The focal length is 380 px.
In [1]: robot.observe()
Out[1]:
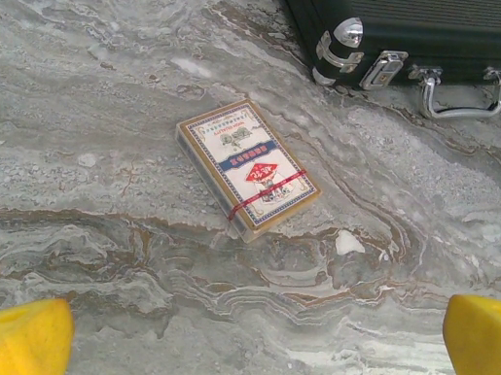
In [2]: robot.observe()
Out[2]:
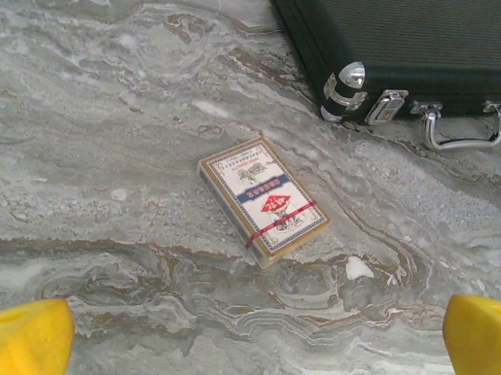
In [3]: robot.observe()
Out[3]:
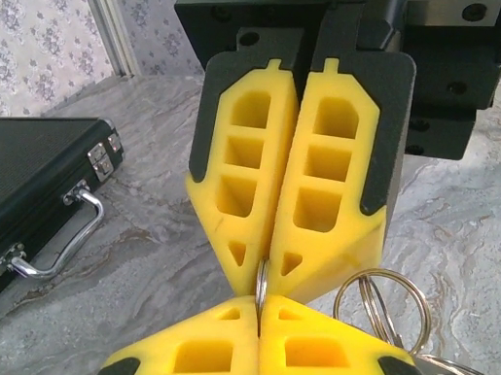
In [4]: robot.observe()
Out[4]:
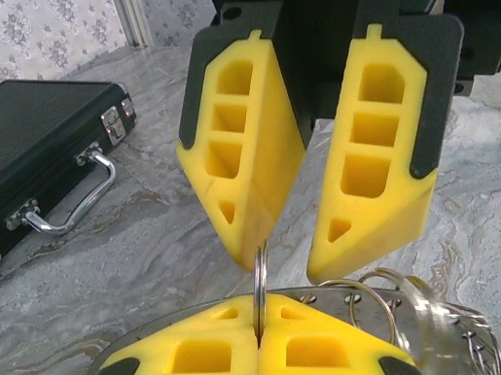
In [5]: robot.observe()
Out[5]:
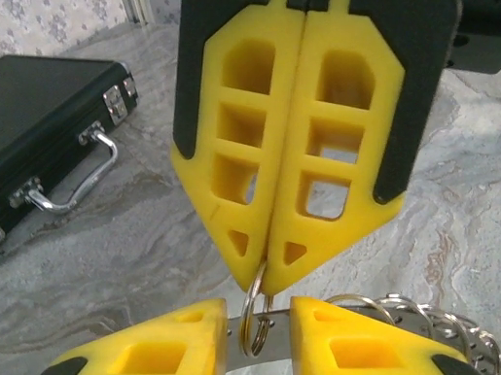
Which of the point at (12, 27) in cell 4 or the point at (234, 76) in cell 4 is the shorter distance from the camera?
point at (234, 76) in cell 4
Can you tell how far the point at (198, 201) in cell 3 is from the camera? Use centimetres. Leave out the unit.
10.3
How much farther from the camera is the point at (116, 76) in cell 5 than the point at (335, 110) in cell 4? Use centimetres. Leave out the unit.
28.4
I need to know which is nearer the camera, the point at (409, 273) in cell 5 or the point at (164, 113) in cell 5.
point at (409, 273) in cell 5
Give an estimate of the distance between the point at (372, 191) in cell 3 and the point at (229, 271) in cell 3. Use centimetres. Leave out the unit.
4.1
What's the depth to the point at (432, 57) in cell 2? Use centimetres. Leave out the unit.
34.4
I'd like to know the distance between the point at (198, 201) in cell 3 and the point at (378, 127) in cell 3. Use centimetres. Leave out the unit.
5.0
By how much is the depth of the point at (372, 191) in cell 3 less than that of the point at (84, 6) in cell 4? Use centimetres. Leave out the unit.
63.1
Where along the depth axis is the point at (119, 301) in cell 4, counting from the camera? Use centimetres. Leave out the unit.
29.0
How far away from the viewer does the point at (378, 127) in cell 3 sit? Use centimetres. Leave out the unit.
9.1
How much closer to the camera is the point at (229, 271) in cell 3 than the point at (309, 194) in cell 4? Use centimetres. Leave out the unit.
25.4
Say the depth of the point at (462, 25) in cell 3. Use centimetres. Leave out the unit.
10.7
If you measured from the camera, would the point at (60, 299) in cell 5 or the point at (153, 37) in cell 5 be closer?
point at (60, 299) in cell 5
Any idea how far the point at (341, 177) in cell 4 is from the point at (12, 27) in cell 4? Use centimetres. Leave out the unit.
70.1
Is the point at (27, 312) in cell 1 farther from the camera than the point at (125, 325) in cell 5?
nope
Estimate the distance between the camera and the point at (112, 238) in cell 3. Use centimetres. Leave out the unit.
38.0
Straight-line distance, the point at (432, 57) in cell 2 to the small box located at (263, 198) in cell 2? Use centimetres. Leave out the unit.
21.5
